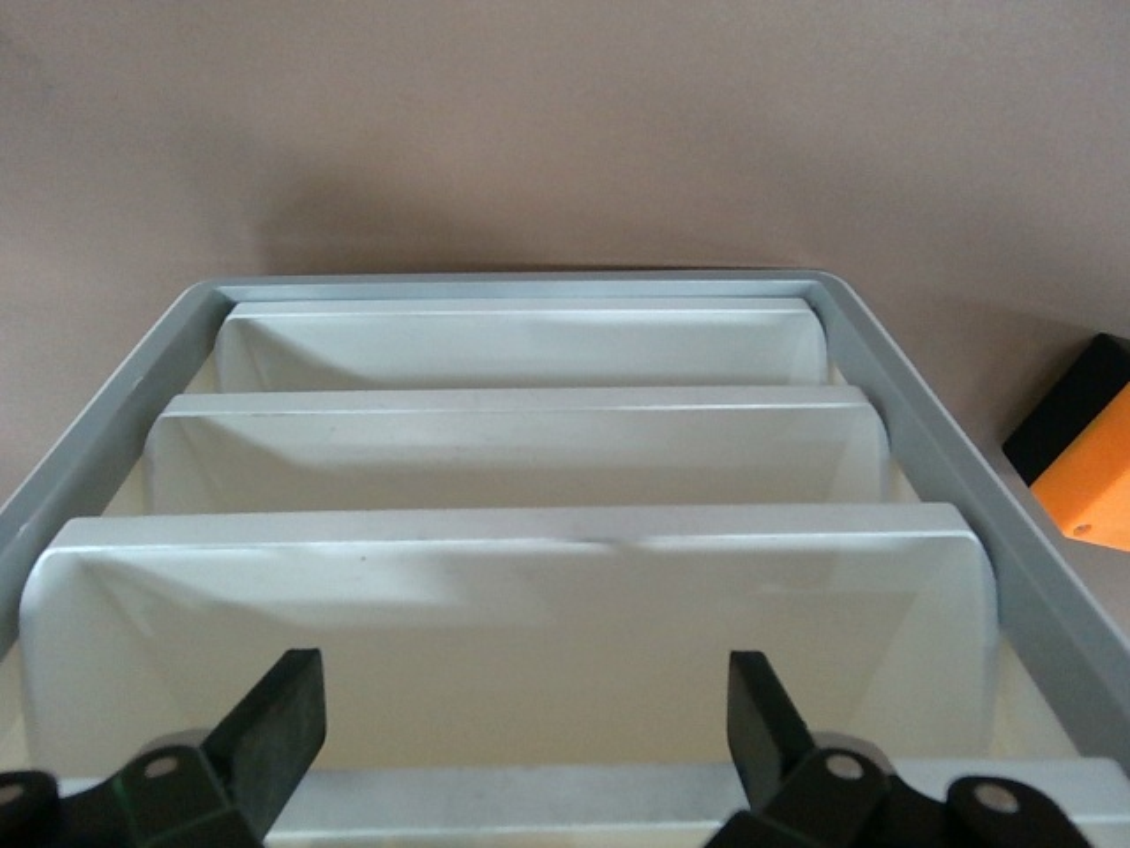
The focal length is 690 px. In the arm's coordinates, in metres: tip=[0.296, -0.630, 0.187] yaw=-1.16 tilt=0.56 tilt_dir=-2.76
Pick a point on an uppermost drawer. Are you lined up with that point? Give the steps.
Uppermost drawer: pixel (530, 799)
Going straight down, the gripper lands at: (534, 582)
Offset right in the image ≈ 0.003 m
Offset up in the image ≈ 0.007 m (measured in the arm's xy plane; from this camera angle, the point appears below the landing spot)
Image right, in the arm's axes = (cos(yaw), sin(yaw)) = (cos(-1.16), sin(-1.16)) = (0.399, -0.917)
Image up, in the arm's axes = (-sin(yaw), cos(yaw)) = (0.917, 0.399)
Move = offset right × image right + offset up × image up = 0.003 × (0.399, -0.917) + 0.007 × (0.917, 0.399) = (0.008, 0.000) m
Goal = tip + move = (0.296, -0.630) + (0.008, 0.000) = (0.304, -0.630) m
Length of the move = √(0.008² + 0.000²) = 0.008 m
Lined up (within 0.02 m)? 0.008 < 0.02, so yes
